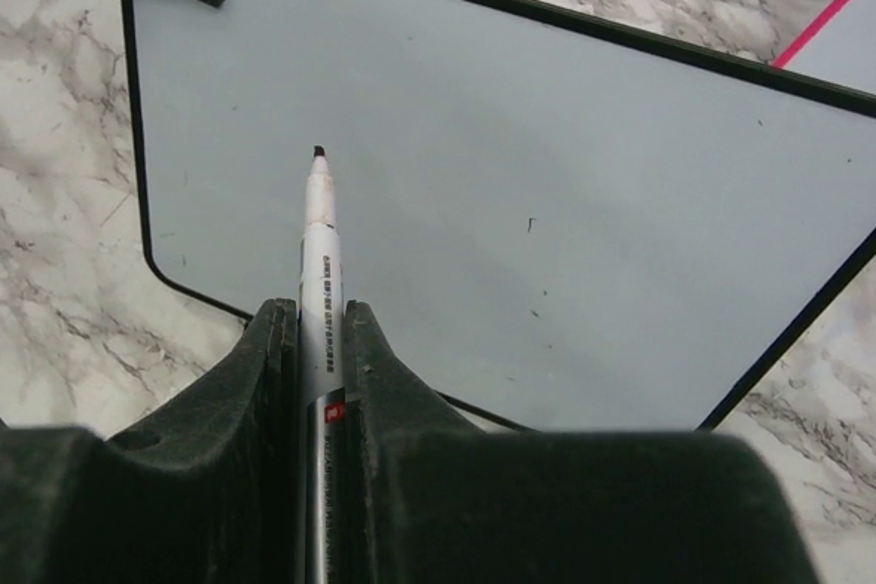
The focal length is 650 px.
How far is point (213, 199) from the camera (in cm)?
32.2
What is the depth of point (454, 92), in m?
0.24
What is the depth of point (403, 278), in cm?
30.5
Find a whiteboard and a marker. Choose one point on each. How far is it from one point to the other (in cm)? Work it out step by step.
Whiteboard: pixel (613, 201), depth: about 24.6 cm
Marker: pixel (319, 555), depth: about 9.7 cm
Difference across the image: about 12.2 cm
Depth difference = 24.6 - 9.7 = 14.9 cm
Total distance = sqrt(difference across the image^2 + depth difference^2) = sqrt(12.2^2 + 14.9^2) = 19.3 cm
